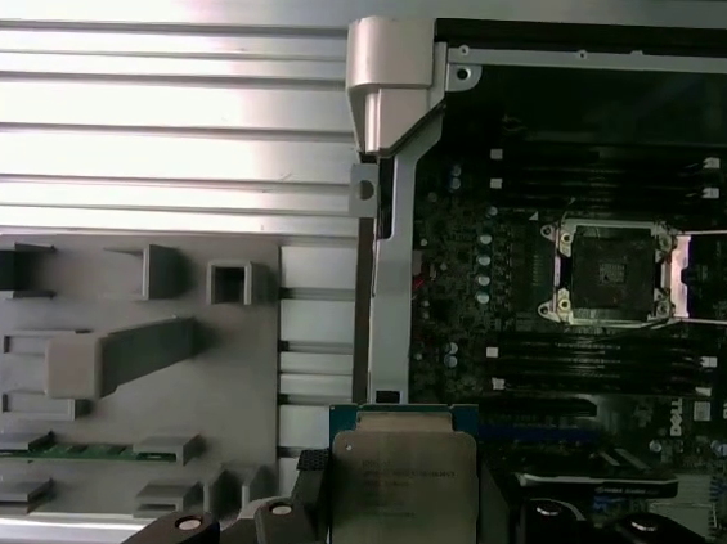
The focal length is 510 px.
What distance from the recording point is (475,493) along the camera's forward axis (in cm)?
14.8

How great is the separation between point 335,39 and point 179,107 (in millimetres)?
130

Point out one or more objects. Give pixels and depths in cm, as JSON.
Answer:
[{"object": "case", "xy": [389, 279], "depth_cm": 21.8}, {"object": "cpu", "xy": [402, 498], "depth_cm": 14.9}]

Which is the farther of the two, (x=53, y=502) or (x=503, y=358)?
(x=53, y=502)

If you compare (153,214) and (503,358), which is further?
(153,214)

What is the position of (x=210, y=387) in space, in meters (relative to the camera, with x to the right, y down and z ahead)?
(-0.113, 0.086, 0.381)

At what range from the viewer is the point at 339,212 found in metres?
0.387

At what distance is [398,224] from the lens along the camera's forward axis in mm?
228

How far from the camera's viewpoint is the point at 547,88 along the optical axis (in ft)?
0.801

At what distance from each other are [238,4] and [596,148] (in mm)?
289

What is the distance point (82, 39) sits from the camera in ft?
1.301

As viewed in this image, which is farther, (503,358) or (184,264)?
(184,264)

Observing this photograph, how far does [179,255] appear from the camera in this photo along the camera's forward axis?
0.384 m

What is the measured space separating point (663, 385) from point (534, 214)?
0.488 ft

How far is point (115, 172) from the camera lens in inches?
15.48

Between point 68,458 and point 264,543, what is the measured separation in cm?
32.6

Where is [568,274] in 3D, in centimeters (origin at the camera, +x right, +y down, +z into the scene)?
(14.4, 0.2, 35.5)

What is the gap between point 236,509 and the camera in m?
0.356
